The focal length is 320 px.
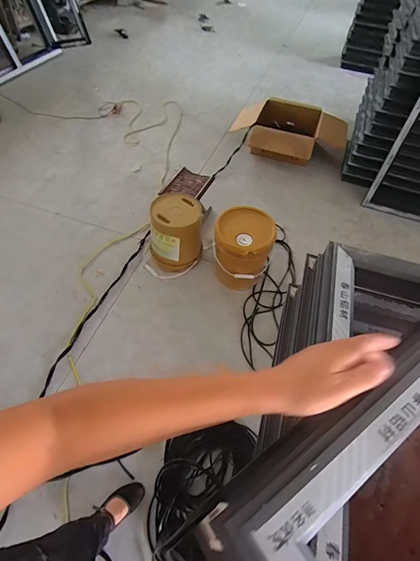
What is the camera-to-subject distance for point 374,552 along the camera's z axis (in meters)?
0.577

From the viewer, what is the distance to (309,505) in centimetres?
26.9

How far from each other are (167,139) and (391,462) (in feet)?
8.595

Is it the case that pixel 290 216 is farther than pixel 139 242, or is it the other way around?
pixel 290 216

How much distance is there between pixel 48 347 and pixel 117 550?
36.89 inches

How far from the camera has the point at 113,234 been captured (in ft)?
6.451

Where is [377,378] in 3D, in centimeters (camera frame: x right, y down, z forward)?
(16.3, 9.5, 30.9)

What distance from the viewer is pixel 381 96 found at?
6.661ft

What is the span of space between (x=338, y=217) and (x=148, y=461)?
5.988ft

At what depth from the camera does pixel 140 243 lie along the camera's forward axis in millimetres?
1939

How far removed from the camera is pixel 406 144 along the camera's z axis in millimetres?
2028

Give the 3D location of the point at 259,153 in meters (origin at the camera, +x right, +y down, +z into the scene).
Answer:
(0.392, -1.001, 2.490)

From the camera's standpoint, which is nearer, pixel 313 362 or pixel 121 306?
pixel 313 362

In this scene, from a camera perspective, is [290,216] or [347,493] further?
[290,216]

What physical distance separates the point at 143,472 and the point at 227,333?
73.7 centimetres

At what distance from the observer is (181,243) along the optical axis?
1685mm

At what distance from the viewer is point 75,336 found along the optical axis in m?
1.543

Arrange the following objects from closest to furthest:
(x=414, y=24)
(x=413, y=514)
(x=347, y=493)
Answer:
(x=347, y=493) → (x=413, y=514) → (x=414, y=24)

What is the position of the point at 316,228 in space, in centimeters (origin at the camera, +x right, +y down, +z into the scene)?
(71.7, -34.9, 212.5)

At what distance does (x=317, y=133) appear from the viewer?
250.6 centimetres

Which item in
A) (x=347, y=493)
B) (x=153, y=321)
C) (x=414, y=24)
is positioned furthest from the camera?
(x=414, y=24)

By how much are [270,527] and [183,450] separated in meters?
1.134

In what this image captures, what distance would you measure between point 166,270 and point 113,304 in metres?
0.349
